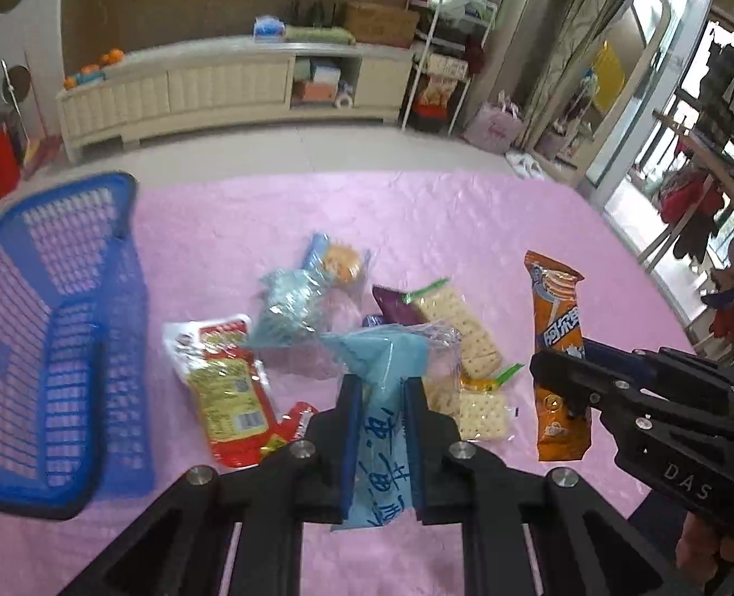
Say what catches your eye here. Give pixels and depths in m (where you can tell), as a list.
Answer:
- cream cabinet [232,87]: 1.171 m
- purple packet [391,304]: 0.319 m
- orange wrapper [559,345]: 0.139 m
- pale blue packet [383,367]: 0.117 m
- blue mesh basket [44,312]
- clear blue bag [298,307]

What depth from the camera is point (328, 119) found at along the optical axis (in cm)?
153.8

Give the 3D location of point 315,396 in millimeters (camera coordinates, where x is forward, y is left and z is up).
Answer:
(275, 44, -83)

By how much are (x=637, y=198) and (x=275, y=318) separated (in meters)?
3.097

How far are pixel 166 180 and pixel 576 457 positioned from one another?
1388 millimetres

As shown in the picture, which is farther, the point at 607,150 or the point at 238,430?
the point at 607,150

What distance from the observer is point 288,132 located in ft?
4.568

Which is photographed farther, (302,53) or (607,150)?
(607,150)

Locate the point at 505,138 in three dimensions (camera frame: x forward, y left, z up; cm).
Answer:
(162.2, -76.9, 89.5)

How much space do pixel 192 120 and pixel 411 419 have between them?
1.612 meters

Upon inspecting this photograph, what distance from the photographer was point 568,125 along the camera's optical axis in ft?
6.482

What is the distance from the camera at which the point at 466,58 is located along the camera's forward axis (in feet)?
4.349

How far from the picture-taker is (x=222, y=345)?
279mm

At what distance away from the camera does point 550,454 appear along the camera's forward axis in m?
0.130

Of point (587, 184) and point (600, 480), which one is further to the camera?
point (587, 184)

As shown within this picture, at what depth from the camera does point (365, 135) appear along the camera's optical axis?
4.906 ft

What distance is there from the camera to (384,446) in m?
0.111

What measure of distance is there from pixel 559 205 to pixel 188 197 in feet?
2.121
